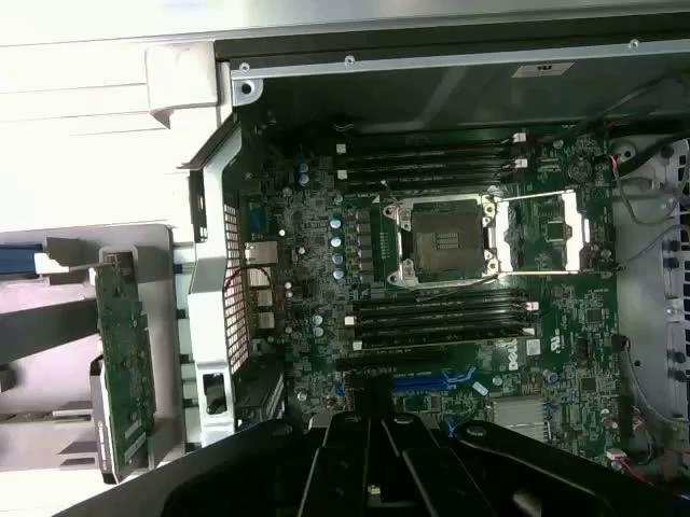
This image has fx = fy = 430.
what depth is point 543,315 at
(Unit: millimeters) About 358 millimeters
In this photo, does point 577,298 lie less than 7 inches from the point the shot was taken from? No
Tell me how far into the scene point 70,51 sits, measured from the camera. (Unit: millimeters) About 363 millimeters
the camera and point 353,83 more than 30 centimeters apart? No
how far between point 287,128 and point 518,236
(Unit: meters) About 0.21 meters
